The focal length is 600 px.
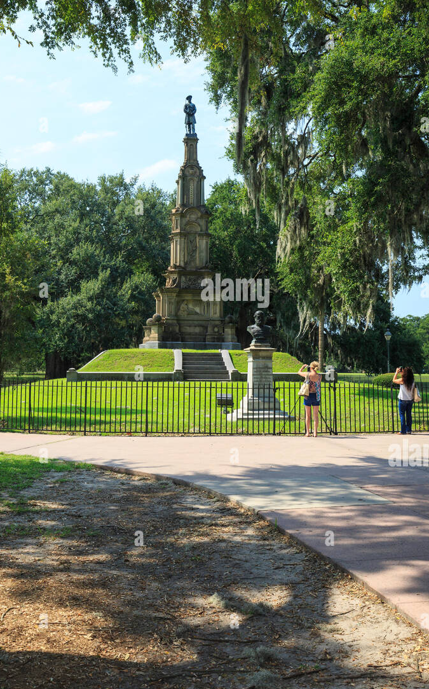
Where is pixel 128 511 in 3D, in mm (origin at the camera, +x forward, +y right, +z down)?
(7185, -1005, 1951)

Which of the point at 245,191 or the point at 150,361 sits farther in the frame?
the point at 150,361

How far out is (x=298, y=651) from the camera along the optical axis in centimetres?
365

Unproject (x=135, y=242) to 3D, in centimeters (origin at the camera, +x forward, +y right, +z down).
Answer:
(4712, -622, -805)

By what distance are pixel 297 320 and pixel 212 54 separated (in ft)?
99.1

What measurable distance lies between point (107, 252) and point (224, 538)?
41663mm

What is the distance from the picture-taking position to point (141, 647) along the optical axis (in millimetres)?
3656

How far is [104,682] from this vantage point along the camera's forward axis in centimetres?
322

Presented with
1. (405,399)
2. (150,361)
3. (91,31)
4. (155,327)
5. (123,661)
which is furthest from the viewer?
(155,327)

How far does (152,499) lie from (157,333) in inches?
1020

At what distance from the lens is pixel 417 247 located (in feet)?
54.4

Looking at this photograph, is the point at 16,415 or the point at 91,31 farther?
the point at 16,415

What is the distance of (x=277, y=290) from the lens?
145ft

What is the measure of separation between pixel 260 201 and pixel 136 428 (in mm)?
10976

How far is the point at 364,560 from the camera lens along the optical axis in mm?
5130

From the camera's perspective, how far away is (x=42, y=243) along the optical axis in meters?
17.4

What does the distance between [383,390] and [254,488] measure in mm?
17487

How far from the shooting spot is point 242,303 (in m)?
46.0

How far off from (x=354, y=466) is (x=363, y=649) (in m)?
6.37

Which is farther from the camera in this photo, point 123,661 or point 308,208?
point 308,208

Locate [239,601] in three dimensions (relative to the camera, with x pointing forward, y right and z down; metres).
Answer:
(4.43, 0.19, 1.86)

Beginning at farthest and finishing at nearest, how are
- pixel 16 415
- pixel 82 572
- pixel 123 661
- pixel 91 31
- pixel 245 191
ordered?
1. pixel 245 191
2. pixel 16 415
3. pixel 91 31
4. pixel 82 572
5. pixel 123 661

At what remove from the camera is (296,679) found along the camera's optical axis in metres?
3.30
